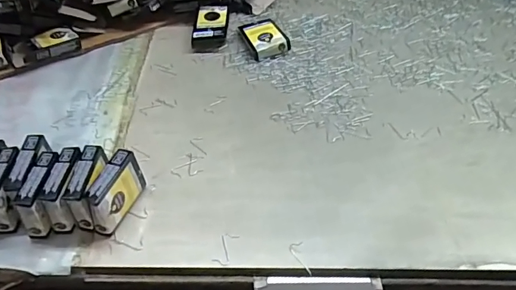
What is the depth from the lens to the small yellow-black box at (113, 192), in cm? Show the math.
Edge pixels: (138, 163), (93, 227)
Physical size parallel to the image plane ≈ 8.0 cm
Size in the image = √((138 - 93)² + (227 - 163)²) = 78 px
Focal length ≈ 440 px
Depth = focal length · physical size / size in the image = 440 · 8.0 / 78 = 45.1 cm
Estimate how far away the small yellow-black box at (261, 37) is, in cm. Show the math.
Edge pixels: (246, 45), (284, 33)
Physical size parallel to the image plane ≈ 6.0 cm
Size in the image = √((284 - 246)² + (45 - 33)²) = 40 px
Depth = focal length · physical size / size in the image = 440 · 6.0 / 40 = 66.0 cm
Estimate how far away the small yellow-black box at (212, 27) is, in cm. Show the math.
Edge pixels: (210, 4), (210, 48)
Physical size parallel to the image plane ≈ 6.9 cm
Size in the image = 48 - 4 = 44 px
Depth = focal length · physical size / size in the image = 440 · 6.9 / 44 = 69.0 cm
